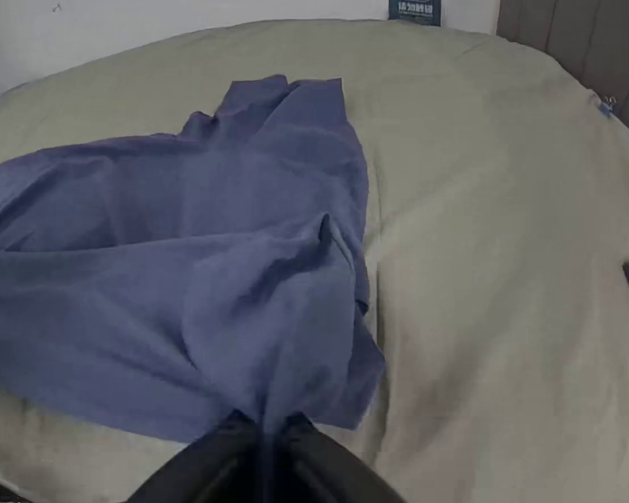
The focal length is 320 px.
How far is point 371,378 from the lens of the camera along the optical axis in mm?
176

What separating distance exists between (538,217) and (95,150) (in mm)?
448

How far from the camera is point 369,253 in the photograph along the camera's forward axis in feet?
0.78

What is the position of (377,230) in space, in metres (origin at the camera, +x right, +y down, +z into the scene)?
(0.049, -0.016, 0.249)

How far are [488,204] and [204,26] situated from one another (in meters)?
1.08

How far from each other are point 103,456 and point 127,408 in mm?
44

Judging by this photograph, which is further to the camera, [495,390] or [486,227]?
[486,227]

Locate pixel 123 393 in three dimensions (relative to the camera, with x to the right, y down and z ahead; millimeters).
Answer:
(-112, 84, 155)

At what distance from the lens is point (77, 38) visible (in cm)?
83.3

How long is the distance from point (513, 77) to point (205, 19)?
94.3 cm

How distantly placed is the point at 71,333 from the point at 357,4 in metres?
1.14

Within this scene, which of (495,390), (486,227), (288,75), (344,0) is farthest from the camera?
(344,0)

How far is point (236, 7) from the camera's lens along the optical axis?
0.84 meters

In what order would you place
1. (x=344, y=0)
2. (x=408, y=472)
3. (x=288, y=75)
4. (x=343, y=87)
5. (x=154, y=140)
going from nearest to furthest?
(x=408, y=472)
(x=154, y=140)
(x=343, y=87)
(x=288, y=75)
(x=344, y=0)

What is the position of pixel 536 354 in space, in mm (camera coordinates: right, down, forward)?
(157, 67, 185)

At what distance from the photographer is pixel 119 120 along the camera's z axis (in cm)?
39.9

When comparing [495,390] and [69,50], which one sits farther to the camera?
[69,50]

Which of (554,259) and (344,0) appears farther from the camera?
(344,0)

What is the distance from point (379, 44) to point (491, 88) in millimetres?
276

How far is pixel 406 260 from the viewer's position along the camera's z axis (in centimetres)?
23.3

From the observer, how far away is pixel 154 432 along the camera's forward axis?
150 mm

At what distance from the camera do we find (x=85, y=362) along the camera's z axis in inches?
6.28

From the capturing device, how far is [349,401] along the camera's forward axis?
16.4cm
